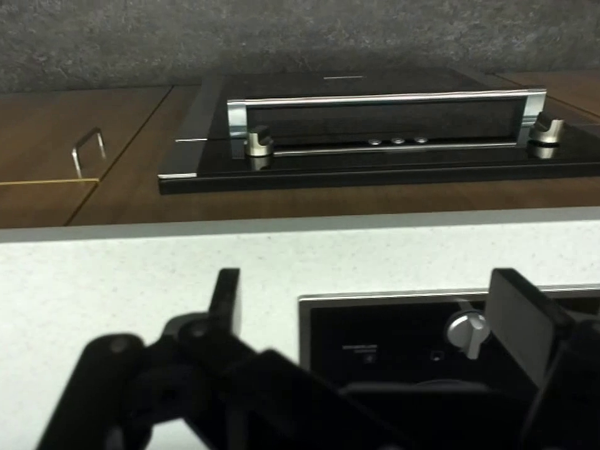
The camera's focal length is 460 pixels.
The actual distance between the surface at column 88, row 384 and the surface at column 347, row 306 is close to 362 millimeters.
The actual distance between the surface at column 321, row 189 and the surface at column 456, row 347 is close to 218 millimeters.
The actual distance between the surface at column 19, row 170 and the surface at column 315, row 207 is close to 414 millimeters.
